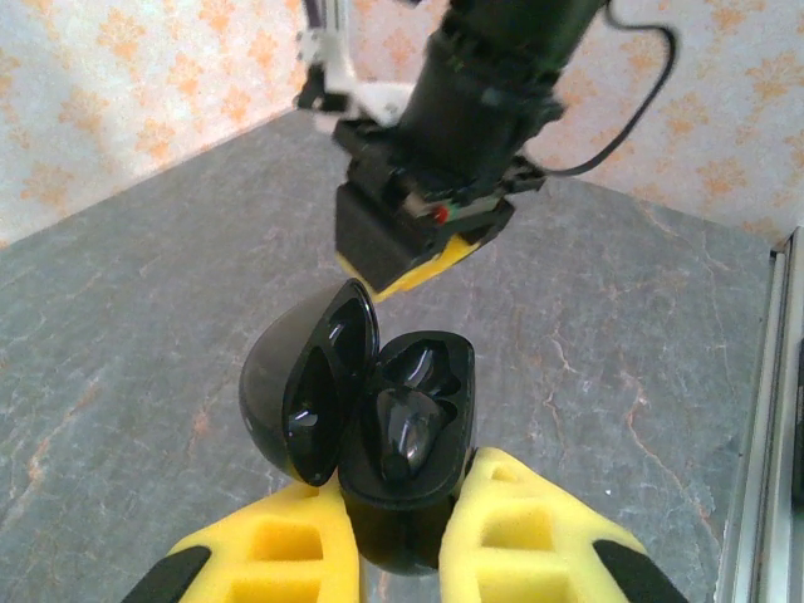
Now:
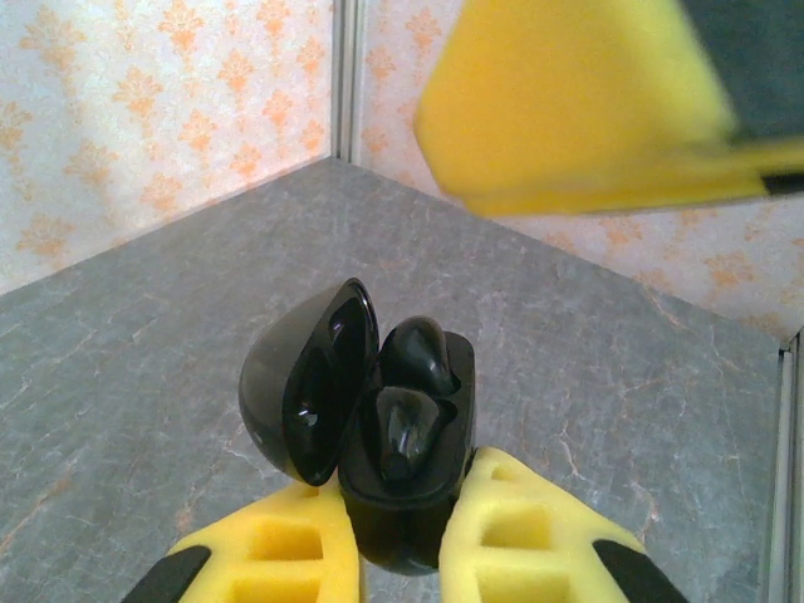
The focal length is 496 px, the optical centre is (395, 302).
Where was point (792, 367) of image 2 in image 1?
[784, 266]
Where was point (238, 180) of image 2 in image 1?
[229, 125]
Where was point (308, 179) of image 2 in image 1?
[299, 120]
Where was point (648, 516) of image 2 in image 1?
[636, 400]
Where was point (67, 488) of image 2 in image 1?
[91, 401]
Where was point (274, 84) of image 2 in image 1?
[257, 24]
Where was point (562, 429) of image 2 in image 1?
[554, 330]
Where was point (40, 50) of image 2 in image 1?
out of view
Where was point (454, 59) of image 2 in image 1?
moved
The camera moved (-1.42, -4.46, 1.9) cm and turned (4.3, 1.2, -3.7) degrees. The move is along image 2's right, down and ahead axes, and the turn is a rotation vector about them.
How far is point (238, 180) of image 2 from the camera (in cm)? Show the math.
Same point in image 1: (229, 125)
Lens distortion: small
Without the rotation = (229, 125) rotated by (-4.3, -1.2, 3.7) degrees = (232, 154)
Disparity in y = 154 - 180 = -26 px
Pixels from centre = 154 - 302 = -148 px
Depth = (focal length × move down - pixels from centre × move ahead) / disparity = (496 × (-4.46) - (-148) × 1.9) / (-26) = (-2212.16 - (-281.2)) / (-26) = -1930.96 / (-26) = 74.3 cm
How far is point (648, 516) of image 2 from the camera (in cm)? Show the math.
Same point in image 1: (636, 400)
Lens distortion: small
Without the rotation = (636, 400) rotated by (-4.3, -1.2, 3.7) degrees = (620, 453)
Disparity in y = 453 - 516 = -63 px
Pixels from centre = 453 - 302 = 151 px
Depth = (focal length × move down - pixels from centre × move ahead) / disparity = (496 × (-4.46) - 151 × 1.9) / (-63) = (-2212.16 - 286.9) / (-63) = -2499.06 / (-63) = 39.7 cm
